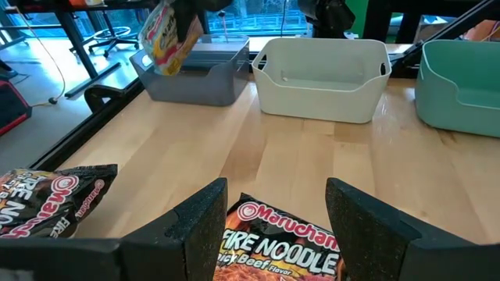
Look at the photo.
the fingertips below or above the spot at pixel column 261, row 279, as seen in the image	above
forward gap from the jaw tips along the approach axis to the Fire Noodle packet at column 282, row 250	3 inches
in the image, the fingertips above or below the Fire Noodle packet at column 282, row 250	above
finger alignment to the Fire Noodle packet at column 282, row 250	1 inch to the right and 4 inches down
